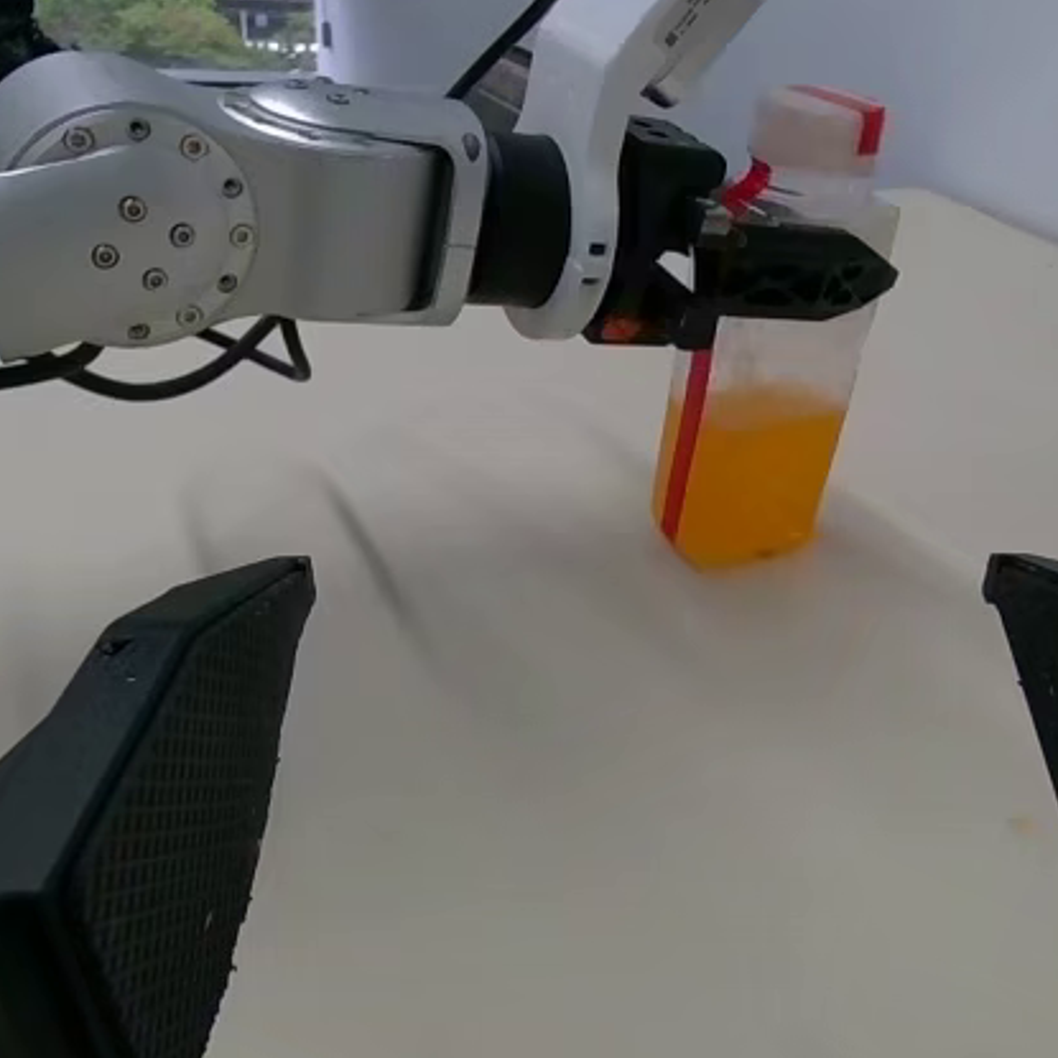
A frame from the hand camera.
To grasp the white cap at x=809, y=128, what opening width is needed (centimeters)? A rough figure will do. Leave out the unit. 2
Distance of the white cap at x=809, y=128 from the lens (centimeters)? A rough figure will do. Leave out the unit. 28
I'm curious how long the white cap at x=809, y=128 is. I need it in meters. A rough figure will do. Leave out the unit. 0.04
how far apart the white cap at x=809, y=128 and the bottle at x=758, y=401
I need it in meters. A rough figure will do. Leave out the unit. 0.08
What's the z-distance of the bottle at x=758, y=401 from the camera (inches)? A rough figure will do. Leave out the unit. 13
